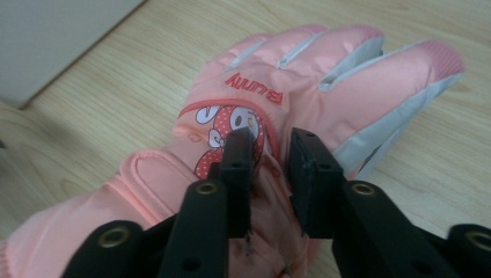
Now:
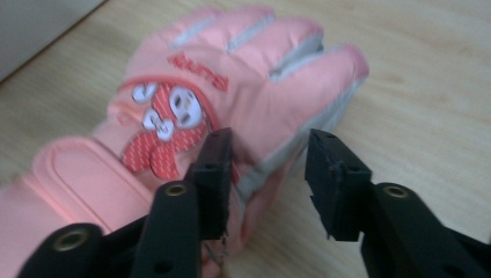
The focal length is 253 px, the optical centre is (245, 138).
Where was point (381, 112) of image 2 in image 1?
[445, 125]
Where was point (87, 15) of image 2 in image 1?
[129, 14]
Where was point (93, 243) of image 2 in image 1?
on the gripper
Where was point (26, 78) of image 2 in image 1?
[72, 78]
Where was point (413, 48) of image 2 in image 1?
[481, 51]
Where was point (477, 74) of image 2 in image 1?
out of view
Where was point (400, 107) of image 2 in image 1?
[466, 119]
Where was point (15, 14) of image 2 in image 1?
[66, 15]
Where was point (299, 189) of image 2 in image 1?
hidden
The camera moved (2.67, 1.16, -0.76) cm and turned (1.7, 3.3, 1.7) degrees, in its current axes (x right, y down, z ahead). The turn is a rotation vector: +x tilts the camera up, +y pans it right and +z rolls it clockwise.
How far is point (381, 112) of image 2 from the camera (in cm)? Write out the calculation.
Match in image 1: (445, 125)
Lens distortion: small
With the camera's turn undone = (445, 125) rotated by (-1.7, -3.3, -1.7) degrees = (422, 127)
Parallax in x = 422 − 381 = 41 px
Pixels from centre = 422 − 245 = 177 px
Depth = (focal length × move right − pixels from centre × move ahead) / parallax = (253 × 2.67 − 177 × (-0.76)) / 41 = (675.51 − (-134.52)) / 41 = 810.03 / 41 = 19.8 cm
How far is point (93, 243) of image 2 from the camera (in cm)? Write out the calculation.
Match in image 1: it moves with the camera, so can't triangulate
Depth ≈ 5.2 cm
